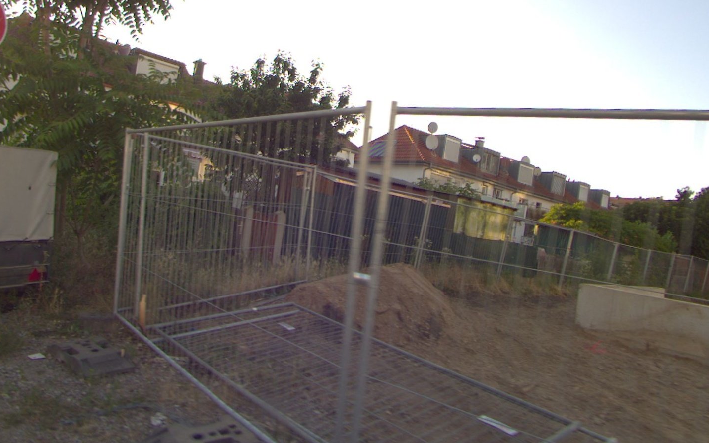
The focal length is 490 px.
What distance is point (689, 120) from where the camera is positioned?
5.63 feet

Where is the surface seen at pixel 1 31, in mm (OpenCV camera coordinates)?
(-2872, -1486, 3729)

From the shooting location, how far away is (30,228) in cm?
466

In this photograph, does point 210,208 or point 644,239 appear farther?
point 644,239

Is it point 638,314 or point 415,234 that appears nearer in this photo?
point 638,314

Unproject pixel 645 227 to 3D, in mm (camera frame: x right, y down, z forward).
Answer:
(14230, 260, 25347)

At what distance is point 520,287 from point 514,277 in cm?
43

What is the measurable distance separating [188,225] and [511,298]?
8.08 m

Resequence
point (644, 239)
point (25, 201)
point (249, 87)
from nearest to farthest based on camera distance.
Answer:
point (25, 201)
point (249, 87)
point (644, 239)

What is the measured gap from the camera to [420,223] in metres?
12.7

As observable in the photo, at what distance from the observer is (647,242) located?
2280 centimetres

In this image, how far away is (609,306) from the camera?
8.77 metres

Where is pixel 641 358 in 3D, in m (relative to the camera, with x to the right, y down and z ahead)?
(4.33, 1.99, 7.88)

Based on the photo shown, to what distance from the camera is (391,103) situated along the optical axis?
225cm

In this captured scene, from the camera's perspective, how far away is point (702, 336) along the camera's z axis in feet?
26.1

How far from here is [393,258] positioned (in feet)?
38.6

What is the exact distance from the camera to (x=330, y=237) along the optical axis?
10.6 meters

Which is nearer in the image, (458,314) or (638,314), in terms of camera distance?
(458,314)

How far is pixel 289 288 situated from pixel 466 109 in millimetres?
5796

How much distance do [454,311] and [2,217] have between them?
20.3ft

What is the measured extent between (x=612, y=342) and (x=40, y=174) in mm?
8804

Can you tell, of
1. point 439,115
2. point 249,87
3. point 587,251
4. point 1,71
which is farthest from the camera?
point 587,251

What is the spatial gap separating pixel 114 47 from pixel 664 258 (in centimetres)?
2516
